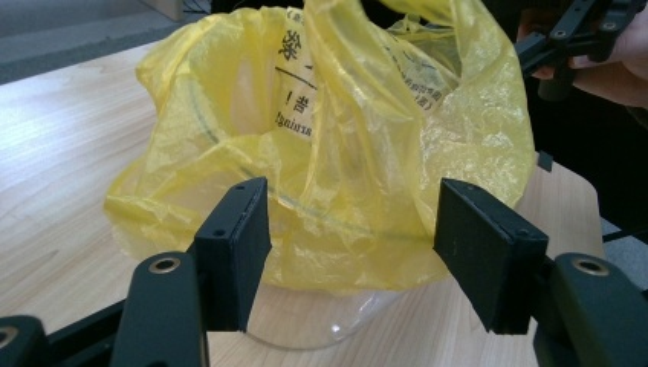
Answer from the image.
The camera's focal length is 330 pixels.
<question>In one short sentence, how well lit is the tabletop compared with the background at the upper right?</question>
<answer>The tabletop is brightly lit, while the background at the upper right is very dark.</answer>
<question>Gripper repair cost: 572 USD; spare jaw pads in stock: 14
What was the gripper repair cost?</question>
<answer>572 USD</answer>
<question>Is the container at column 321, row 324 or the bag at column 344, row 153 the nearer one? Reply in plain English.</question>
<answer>Pretty sure it's the bag.</answer>
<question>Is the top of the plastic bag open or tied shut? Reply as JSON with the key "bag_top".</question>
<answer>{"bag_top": "open"}</answer>
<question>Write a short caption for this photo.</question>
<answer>Gripper jaws by a plastic-lined container</answer>
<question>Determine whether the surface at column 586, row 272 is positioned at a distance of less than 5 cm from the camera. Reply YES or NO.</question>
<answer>NO</answer>
